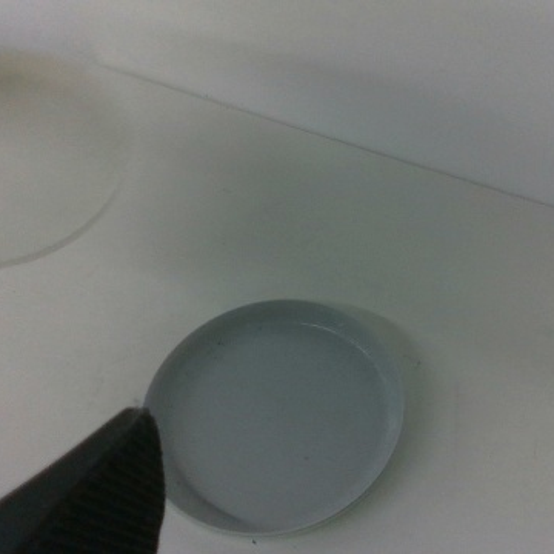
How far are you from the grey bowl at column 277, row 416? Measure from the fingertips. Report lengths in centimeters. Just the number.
39.9
